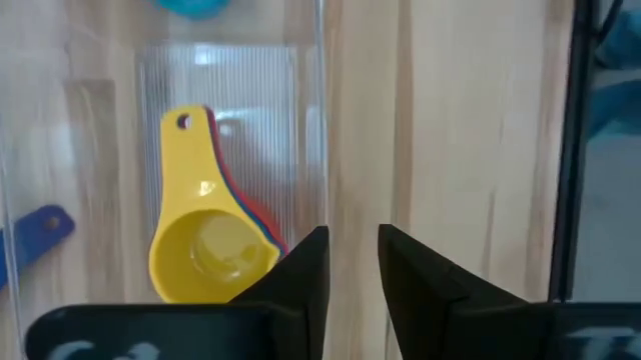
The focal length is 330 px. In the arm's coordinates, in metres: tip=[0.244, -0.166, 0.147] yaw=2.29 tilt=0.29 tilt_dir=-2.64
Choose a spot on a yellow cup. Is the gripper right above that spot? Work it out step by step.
Yellow cup: at (213, 249)
Where the gripper would land: (324, 194)
Gap right in the image ~ -0.087 m
Gap up in the image ~ -0.042 m
Image right, in the arm's axes = (cos(yaw), sin(yaw)) = (cos(2.29), sin(2.29)) = (-0.659, 0.752)
Image up, in the arm's axes = (-sin(yaw), cos(yaw)) = (-0.752, -0.659)
Move = gap right * image right + gap up * image up = -0.087 * (-0.659, 0.752) + (-0.042) * (-0.752, -0.659) = (0.089, -0.038) m
New position = tip + move = (0.244, -0.166) + (0.089, -0.038) = (0.333, -0.204) m
Distance to move = sqrt(0.089**2 + (-0.038)**2) = 0.097 m
Lined up (within 0.02 m)? 0.097 >= 0.02, so no
